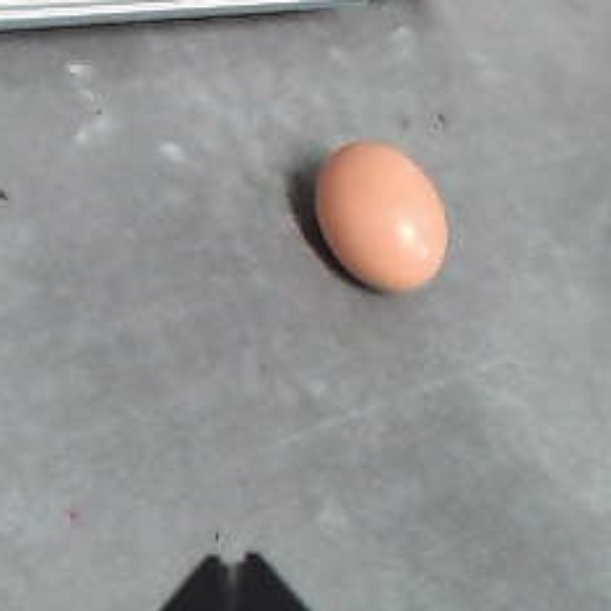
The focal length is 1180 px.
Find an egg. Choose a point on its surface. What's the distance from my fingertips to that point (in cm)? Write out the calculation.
Where the fingertips would meet: at (244, 586), depth: about 12.3 cm
Egg: at (386, 217), depth: about 42.9 cm
Forward = object depth - fingertip depth = 42.9 - 12.3 = 30.6 cm
Right of the fingertips: about 5.4 cm
Down from the fingertips: about -6.1 cm
Distance = sqrt(forward^2 + right^2 + down^2) = sqrt(30.6^2 + 5.4^2 + (-6.1)^2) = 31.7 cm
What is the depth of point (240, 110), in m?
0.465
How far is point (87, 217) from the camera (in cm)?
40.1
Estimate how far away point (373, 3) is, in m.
0.543
